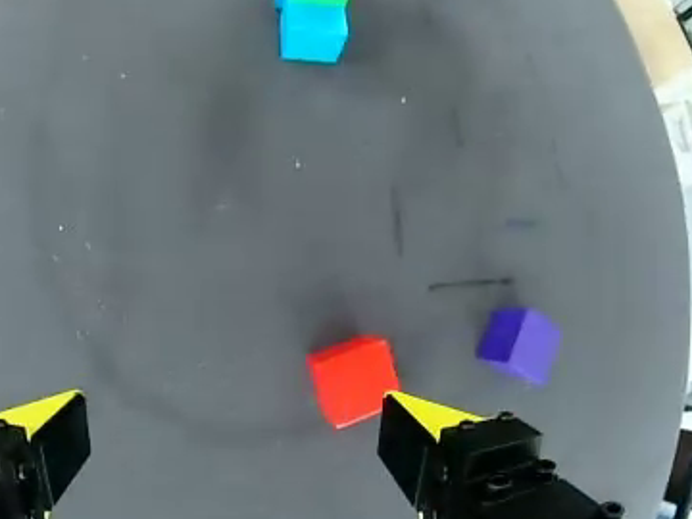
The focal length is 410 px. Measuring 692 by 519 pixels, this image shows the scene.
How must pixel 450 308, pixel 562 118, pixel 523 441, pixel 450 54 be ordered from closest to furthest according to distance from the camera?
pixel 523 441
pixel 450 308
pixel 450 54
pixel 562 118

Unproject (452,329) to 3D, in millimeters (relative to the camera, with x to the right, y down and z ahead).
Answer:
(58, 36, 209)

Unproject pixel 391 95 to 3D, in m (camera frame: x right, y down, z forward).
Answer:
(0.029, -0.091, 0.215)

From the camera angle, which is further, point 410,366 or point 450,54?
point 450,54

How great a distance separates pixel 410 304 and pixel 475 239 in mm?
54

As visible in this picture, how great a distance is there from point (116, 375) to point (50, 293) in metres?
0.05

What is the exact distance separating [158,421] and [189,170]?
0.405ft

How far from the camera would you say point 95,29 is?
175 millimetres

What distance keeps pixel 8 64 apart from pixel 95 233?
0.429 feet

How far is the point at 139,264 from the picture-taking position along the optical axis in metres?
0.17

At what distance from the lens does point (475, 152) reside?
8.88 inches

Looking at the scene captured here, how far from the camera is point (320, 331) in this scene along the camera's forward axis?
19.0 centimetres

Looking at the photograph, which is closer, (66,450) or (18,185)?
(66,450)

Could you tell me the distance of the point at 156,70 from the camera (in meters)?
0.18

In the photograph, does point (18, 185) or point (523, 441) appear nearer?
point (523, 441)

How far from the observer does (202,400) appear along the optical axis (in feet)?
0.57

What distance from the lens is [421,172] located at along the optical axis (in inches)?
8.43

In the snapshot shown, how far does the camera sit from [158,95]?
18.1 cm

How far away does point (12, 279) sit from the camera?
15.2 centimetres

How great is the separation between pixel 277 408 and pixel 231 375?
27 millimetres

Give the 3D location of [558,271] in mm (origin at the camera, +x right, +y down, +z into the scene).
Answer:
(137, 8, 234)

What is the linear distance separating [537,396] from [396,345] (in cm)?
10.6

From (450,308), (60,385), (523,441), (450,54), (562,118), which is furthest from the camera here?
(562,118)
